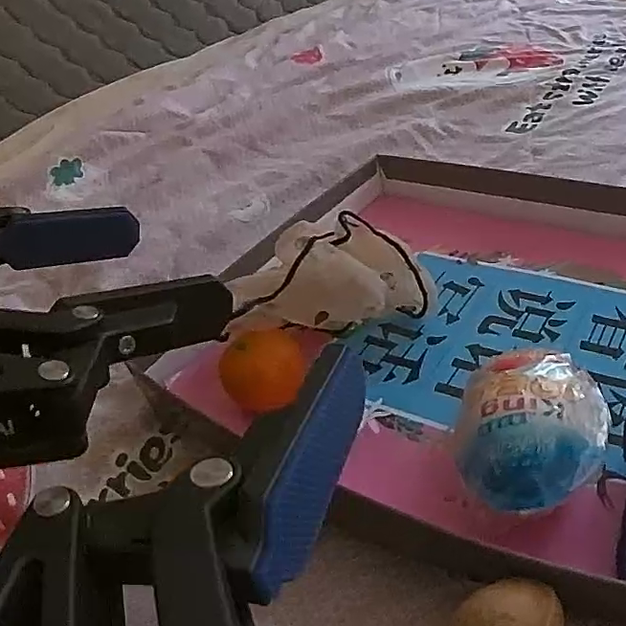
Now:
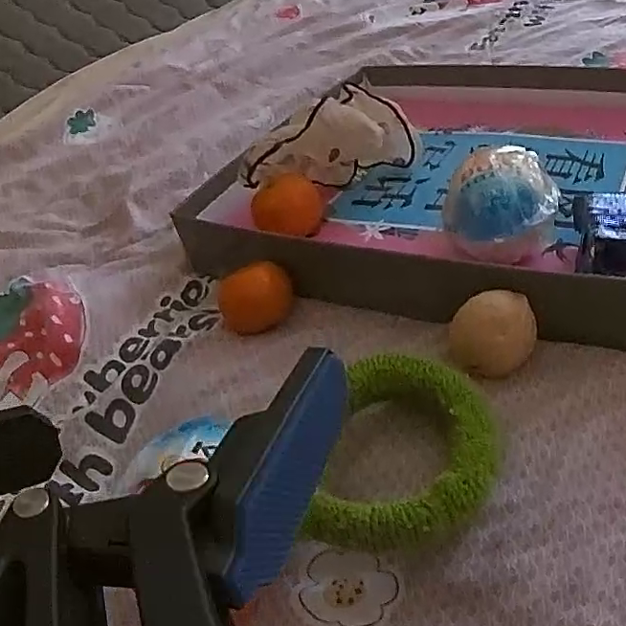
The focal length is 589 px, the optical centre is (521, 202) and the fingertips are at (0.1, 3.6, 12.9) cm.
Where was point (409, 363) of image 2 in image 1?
out of view
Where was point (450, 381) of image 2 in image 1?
out of view
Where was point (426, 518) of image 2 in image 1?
out of view
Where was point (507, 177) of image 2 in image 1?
[544, 424]
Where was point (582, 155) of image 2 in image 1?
out of view
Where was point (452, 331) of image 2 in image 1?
[455, 623]
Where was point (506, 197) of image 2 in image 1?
[540, 455]
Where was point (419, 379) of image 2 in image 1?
out of view
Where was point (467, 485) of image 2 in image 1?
out of view
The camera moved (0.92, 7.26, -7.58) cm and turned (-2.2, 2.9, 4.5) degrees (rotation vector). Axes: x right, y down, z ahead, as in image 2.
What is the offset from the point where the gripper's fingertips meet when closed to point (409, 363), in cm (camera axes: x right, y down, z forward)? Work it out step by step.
In image 1: out of view, so can't triangulate
Estimated depth: about 19.8 cm
Right of the camera: about -3.9 cm
Down from the camera: about 5.6 cm
Offset = (right, down, depth) - fingertips = (-3.9, 5.6, 19.8) - (0.1, 3.6, 12.9) = (-4.0, 2.0, 6.9) cm
Between the fingers? no
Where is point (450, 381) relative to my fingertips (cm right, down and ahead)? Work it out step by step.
In image 1: out of view, so can't triangulate
Estimated depth: about 19.5 cm
Right of the camera: about -2.5 cm
Down from the camera: about 6.2 cm
Offset = (right, down, depth) - fingertips = (-2.5, 6.2, 19.5) - (0.1, 3.6, 12.9) = (-2.6, 2.6, 6.6) cm
Between the fingers? no
